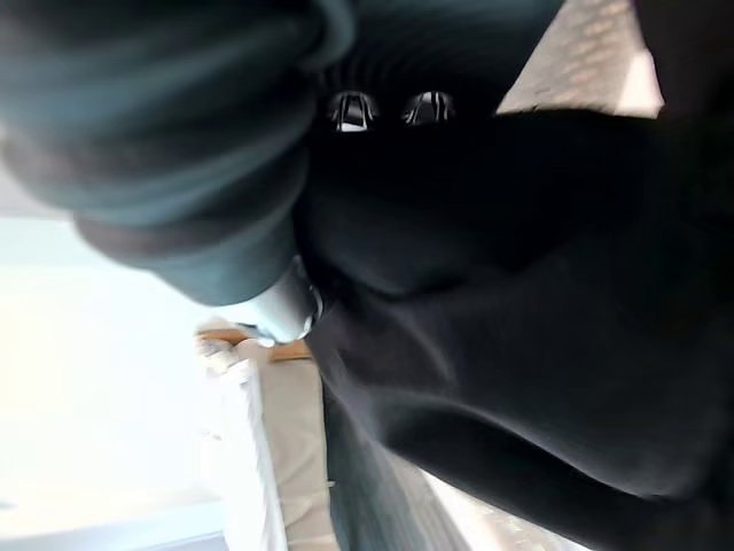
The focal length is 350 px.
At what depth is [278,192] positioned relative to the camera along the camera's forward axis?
5.8 cm

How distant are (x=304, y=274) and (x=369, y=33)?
52 mm

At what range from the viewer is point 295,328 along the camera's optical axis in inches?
3.72

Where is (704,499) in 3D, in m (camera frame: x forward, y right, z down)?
(0.078, 0.081, 0.049)

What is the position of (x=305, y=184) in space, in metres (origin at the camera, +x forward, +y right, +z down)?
(0.068, -0.010, -0.021)

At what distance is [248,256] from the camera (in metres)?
0.066

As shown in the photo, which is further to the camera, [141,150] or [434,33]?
[434,33]

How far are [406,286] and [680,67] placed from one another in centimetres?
9.7

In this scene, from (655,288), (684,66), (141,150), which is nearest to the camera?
(141,150)

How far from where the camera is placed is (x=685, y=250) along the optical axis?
64 millimetres

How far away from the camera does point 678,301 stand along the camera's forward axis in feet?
0.207

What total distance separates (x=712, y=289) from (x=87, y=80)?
0.319 ft

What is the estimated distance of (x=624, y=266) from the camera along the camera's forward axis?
0.066 metres

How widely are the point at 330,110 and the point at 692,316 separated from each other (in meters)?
0.083

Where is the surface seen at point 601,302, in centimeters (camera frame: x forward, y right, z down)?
(6.6, 4.7, 0.3)

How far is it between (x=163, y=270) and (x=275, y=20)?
0.046 metres

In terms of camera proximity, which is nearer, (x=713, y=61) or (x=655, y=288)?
(x=655, y=288)

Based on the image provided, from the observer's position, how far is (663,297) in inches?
2.51

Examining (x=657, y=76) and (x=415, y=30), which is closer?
(x=415, y=30)

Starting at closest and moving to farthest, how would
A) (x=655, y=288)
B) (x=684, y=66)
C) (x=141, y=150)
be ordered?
(x=141, y=150), (x=655, y=288), (x=684, y=66)

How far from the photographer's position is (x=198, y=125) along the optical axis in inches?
1.71

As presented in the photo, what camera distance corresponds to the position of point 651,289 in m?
0.064
